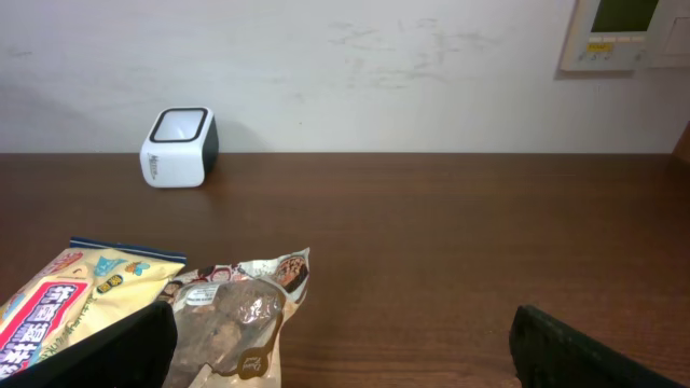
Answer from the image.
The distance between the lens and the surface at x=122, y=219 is 17.8 inches.
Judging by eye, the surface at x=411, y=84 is 22.7 inches from the camera.
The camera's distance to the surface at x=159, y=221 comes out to 17.5 inches.
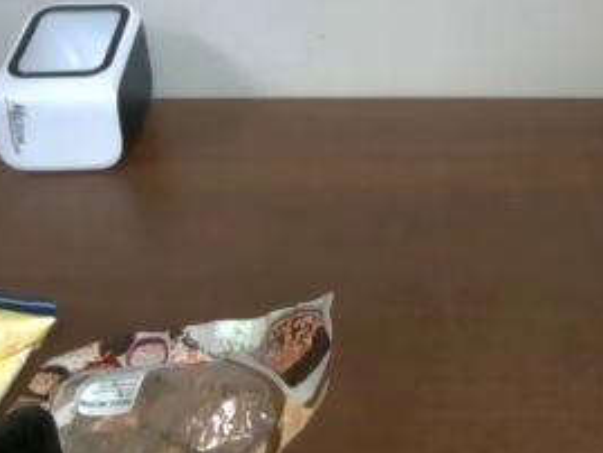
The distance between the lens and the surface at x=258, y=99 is 25.3 inches.
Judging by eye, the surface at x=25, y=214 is 20.0 inches from the camera.
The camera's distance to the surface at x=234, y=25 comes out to 24.3 inches.
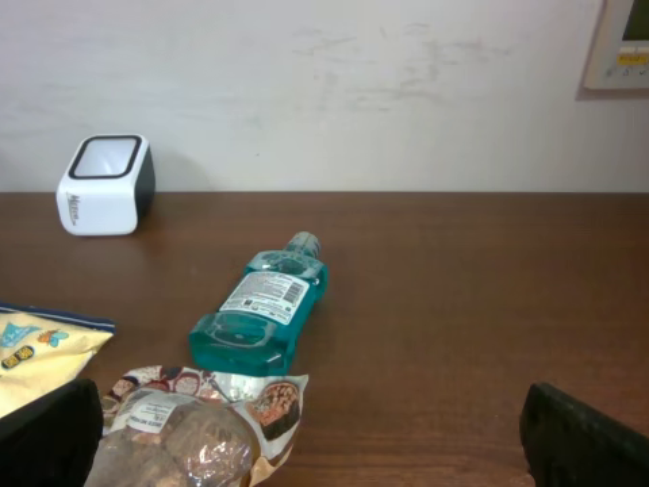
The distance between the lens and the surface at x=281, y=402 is 10.2 inches.
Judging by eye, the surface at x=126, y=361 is 13.3 inches from the camera.
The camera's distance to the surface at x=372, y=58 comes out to 21.7 inches.
